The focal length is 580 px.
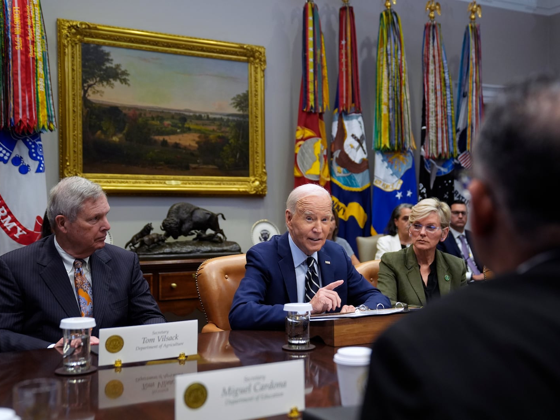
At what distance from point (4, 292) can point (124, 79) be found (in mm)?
3217

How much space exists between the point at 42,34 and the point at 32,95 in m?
0.48

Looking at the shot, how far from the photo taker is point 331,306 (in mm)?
2241

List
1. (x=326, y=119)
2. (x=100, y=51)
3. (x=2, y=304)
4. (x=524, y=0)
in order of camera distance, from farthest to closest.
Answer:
(x=524, y=0), (x=326, y=119), (x=100, y=51), (x=2, y=304)

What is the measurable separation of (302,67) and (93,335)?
3791 millimetres

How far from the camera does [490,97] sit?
689 cm

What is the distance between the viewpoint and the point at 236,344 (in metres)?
2.02

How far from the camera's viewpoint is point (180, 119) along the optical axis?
5386mm

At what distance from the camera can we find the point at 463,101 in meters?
6.12

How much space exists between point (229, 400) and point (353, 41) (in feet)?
16.5

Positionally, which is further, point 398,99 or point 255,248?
point 398,99

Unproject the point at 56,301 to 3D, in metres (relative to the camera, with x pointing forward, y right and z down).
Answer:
(2.35, -0.90, 0.37)

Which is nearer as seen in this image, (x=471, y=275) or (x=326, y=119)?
(x=471, y=275)

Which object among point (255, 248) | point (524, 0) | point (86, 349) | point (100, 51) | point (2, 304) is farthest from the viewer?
point (524, 0)

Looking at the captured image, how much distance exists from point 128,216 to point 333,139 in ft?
6.86

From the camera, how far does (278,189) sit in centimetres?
579

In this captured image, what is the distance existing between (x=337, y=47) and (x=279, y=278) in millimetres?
3982

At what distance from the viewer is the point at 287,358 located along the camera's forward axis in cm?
176

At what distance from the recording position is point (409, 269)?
10.6 feet

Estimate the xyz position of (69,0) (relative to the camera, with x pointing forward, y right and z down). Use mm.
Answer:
(4953, -1797, -1785)

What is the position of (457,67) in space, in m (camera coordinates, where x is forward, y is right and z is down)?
(6.64, 2.06, -1.65)

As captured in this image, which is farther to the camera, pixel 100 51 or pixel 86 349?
pixel 100 51

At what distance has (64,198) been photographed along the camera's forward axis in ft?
8.25
